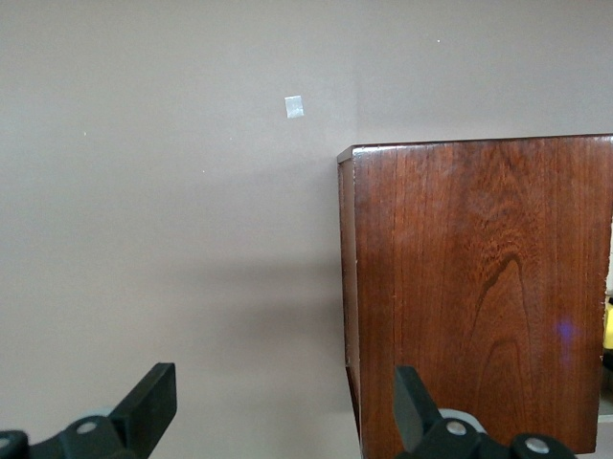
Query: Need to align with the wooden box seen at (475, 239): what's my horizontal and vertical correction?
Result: 0.173 m right; 0.039 m up
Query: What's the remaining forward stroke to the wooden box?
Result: about 0.203 m
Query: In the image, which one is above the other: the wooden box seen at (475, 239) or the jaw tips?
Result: the wooden box seen at (475, 239)
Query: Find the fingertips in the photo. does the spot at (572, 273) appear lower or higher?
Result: higher
